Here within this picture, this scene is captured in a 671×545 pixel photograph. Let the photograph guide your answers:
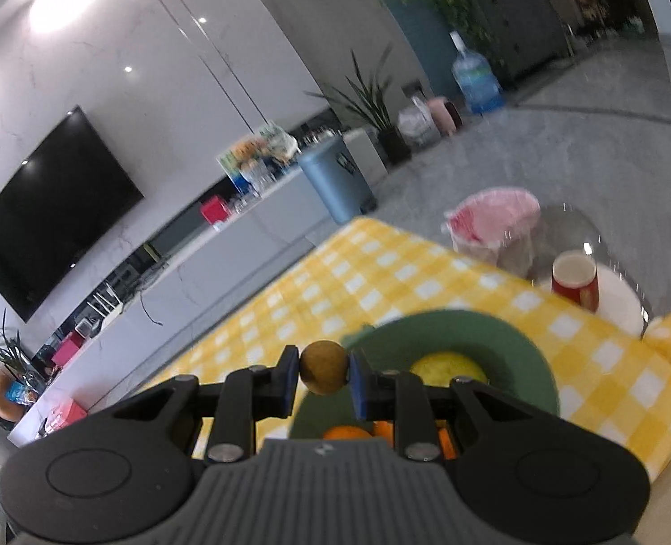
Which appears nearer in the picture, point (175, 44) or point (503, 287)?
point (503, 287)

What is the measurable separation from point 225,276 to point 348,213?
725 millimetres

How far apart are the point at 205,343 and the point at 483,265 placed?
494 mm

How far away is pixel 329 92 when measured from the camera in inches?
72.91

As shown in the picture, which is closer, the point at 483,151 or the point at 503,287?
the point at 503,287

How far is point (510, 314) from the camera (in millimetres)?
306

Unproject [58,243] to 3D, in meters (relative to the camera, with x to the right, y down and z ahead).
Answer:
(-1.606, -0.174, 1.462)

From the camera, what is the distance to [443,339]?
26.6 cm

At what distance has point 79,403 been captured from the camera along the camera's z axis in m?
1.619

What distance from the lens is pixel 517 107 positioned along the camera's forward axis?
1.747 meters

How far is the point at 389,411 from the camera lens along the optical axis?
9.4 centimetres

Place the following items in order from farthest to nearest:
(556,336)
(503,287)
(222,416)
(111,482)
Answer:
(503,287) > (556,336) > (222,416) > (111,482)

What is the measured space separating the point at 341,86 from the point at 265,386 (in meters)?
2.123

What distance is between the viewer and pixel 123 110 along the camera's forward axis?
4.688 feet

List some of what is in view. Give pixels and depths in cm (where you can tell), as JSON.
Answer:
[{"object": "red paper cup", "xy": [574, 279], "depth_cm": 43.1}, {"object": "bowl", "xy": [527, 365], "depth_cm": 20.2}, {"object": "white plate", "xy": [621, 306]}, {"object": "pink-lined bin", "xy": [491, 221], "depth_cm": 79.9}, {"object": "small round brown fruit", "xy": [323, 367], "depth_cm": 13.0}]

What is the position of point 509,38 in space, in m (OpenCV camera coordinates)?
(1.324, -1.757, 1.812)

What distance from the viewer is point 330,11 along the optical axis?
5.399 ft

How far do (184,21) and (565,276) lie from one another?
2.090 meters
